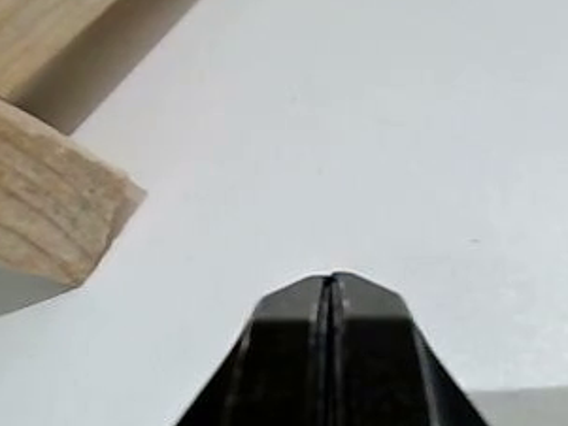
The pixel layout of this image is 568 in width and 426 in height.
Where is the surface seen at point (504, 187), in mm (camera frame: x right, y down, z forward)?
(39, -5, 99)

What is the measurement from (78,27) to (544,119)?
0.102 metres

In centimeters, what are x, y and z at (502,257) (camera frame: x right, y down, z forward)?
(3.7, 0.7, 9.4)

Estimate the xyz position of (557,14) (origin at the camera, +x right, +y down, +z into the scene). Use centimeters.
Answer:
(5.3, -3.8, 11.0)

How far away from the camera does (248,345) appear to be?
7.9cm

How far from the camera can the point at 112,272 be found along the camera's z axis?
0.127 m

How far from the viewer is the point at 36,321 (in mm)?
131

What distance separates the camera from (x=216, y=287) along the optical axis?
114 mm

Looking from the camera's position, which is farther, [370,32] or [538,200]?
[370,32]

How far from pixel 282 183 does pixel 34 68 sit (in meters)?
0.062

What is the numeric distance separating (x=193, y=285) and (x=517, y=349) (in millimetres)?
63

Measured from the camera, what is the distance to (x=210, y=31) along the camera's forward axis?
148 millimetres

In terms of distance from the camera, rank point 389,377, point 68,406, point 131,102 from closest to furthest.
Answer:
point 389,377 < point 68,406 < point 131,102

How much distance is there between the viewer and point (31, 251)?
0.122 m

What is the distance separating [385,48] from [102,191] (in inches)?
2.70

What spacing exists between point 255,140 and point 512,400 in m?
0.075

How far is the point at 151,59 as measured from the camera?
0.503ft

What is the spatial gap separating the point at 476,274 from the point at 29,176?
0.087 m

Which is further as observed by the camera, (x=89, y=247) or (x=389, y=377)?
(x=89, y=247)

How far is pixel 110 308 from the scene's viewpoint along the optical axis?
0.404ft

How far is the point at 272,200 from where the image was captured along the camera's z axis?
11.8cm

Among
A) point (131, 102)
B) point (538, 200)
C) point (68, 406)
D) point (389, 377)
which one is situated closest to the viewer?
point (389, 377)

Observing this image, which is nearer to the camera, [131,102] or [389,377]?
[389,377]
